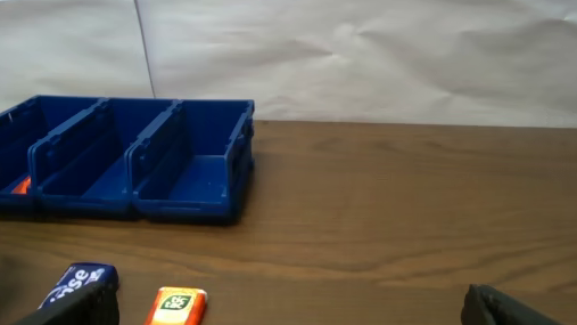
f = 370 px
<question>Given pixel (394, 105) and pixel (483, 315), return the one closer to the camera.</question>
<answer>Pixel (483, 315).</answer>
<question>Which one is less deep in the scene, pixel (487, 114) or pixel (324, 189)?</question>
<answer>Pixel (324, 189).</answer>
<question>Is it the case that pixel (510, 33) lies farther from the camera than pixel (195, 80)? (yes/no)</question>
<answer>No.</answer>
<question>What distance separates pixel (323, 270) from the camera? A rough figure will do.</question>
<answer>0.32 m.</answer>
<question>Give the 3D distance separating pixel (394, 105) and pixel (487, 114). A rough figure will do.</question>
<answer>0.15 m.</answer>
<question>Distance of pixel (195, 80) relative to pixel (324, 189)? A rough figure will do.</question>
<answer>0.32 m.</answer>
